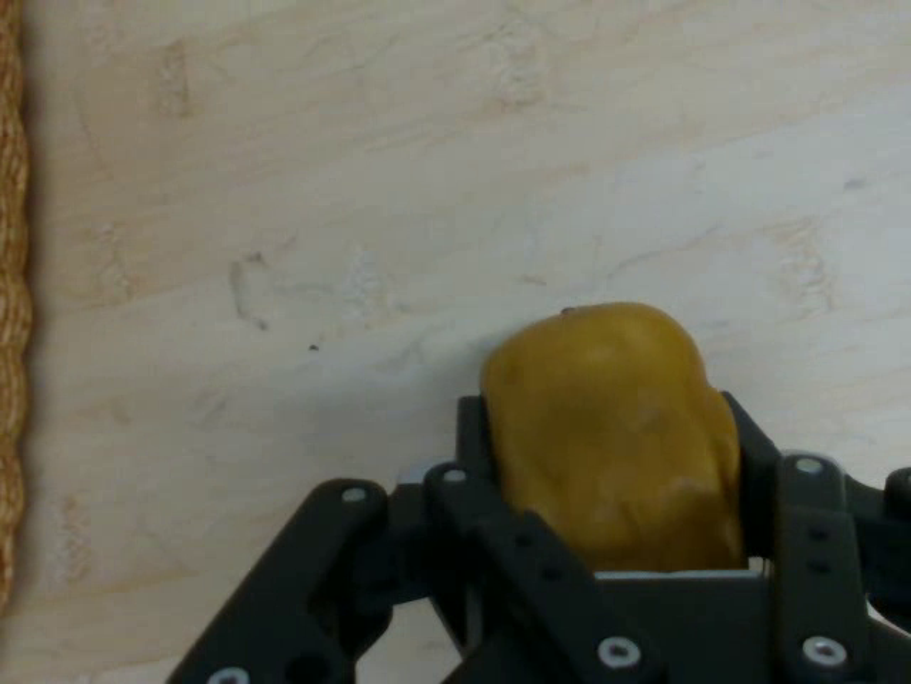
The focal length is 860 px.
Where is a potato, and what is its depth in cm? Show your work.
Pixel: (611, 443)
Edges: (493, 446), (736, 431)
Apparent size = √((736 − 493)² + (446 − 431)²) = 243 px
Real size ≈ 4.5 cm
Depth = focal length × real size / apparent size = 860 × 4.5 / 243 = 15.9 cm
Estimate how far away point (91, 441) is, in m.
0.225
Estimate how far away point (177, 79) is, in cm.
24.1
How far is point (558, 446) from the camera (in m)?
0.157
